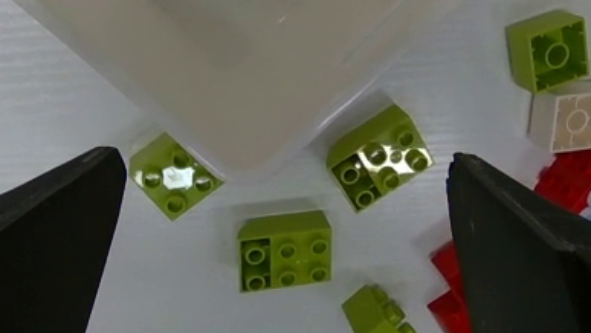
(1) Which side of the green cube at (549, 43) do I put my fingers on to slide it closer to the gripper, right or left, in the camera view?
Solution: right
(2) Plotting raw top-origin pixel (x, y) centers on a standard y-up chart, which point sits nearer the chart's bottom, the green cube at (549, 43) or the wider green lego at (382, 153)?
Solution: the green cube
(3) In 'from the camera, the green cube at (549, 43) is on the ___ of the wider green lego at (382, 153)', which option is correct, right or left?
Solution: right
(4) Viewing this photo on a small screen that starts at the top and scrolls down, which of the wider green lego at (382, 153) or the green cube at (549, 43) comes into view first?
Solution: the green cube
